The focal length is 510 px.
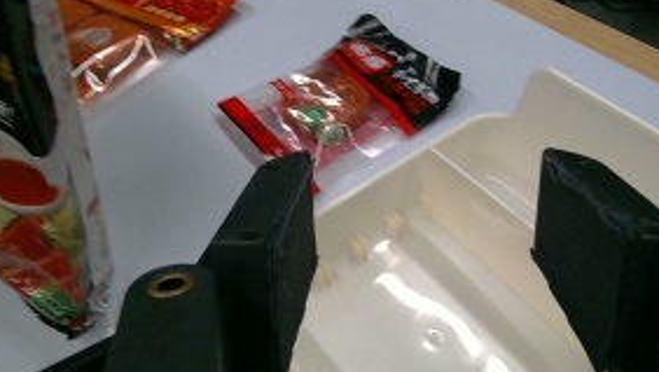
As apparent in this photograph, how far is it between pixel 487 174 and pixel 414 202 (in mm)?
56

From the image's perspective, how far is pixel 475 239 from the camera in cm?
27.1

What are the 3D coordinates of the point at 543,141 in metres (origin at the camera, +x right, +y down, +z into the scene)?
(0.120, -0.025, 0.274)

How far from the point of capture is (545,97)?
26.1 cm

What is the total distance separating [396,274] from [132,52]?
285mm

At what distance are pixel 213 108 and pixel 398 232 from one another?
0.586 feet

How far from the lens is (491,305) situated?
26.5 cm

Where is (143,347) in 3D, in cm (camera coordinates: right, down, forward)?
(-2.0, 1.7, 5.9)

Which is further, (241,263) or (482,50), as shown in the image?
(482,50)

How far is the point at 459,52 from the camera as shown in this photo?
415 mm

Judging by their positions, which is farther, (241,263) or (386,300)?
(386,300)

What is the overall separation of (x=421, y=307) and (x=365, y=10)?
30.2 centimetres

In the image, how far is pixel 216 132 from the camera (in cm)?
37.2

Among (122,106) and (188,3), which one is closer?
(122,106)

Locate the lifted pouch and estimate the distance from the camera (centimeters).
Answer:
(1, 94), 19.3 centimeters

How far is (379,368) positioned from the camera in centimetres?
25.1

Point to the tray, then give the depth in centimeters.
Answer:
(641, 146), 23.0 centimeters

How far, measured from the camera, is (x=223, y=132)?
1.218 feet

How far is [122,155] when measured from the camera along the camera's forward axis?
36.2cm
